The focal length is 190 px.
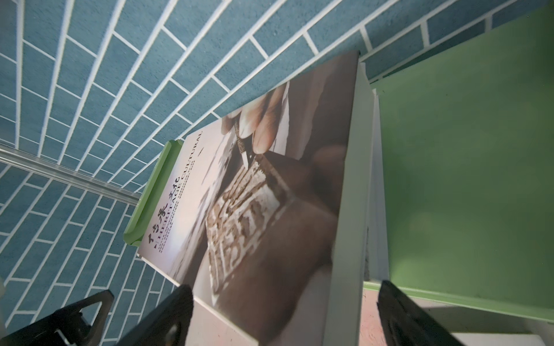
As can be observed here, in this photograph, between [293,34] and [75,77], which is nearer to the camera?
[293,34]

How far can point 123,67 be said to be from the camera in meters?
0.320

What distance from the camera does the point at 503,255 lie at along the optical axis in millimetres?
111

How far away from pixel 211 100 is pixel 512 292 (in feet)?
1.367

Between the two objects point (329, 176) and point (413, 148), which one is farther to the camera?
point (413, 148)

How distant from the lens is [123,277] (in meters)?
0.659

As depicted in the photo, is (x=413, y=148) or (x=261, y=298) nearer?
(x=261, y=298)

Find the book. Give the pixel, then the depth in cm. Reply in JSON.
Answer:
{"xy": [270, 224], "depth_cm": 11.8}

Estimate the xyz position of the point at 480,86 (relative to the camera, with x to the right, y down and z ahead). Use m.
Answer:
(0.157, -0.071, 0.155)

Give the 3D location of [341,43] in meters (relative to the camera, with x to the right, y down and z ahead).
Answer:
(0.085, -0.182, 0.275)

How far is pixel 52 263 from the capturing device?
54.8 centimetres

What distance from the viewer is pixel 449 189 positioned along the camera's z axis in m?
0.140

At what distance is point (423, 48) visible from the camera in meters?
0.274

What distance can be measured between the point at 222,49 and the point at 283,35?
9.3cm

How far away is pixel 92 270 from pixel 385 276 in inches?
32.83

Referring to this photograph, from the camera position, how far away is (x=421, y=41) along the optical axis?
26.7cm

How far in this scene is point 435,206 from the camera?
0.140 metres

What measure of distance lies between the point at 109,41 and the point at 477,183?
0.459 metres
